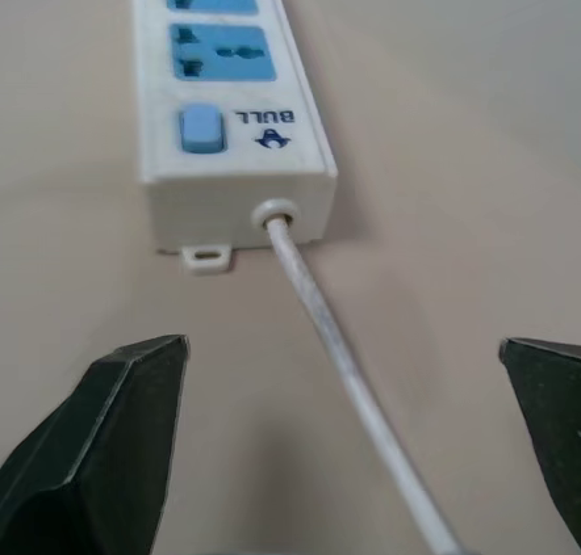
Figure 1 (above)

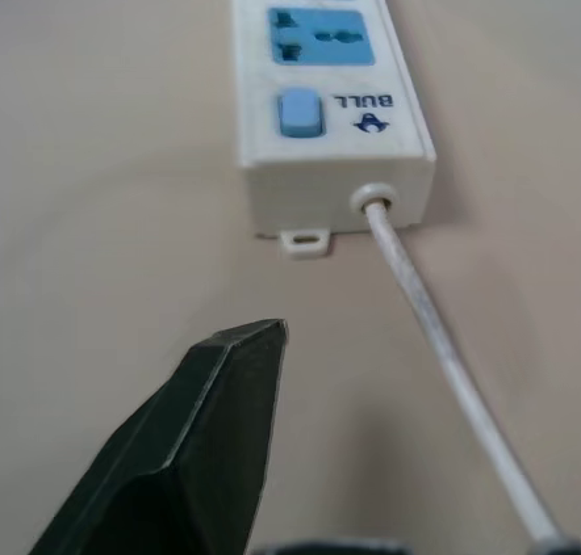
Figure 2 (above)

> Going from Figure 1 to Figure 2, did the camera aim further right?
no
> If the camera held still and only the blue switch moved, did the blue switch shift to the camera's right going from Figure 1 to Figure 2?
yes
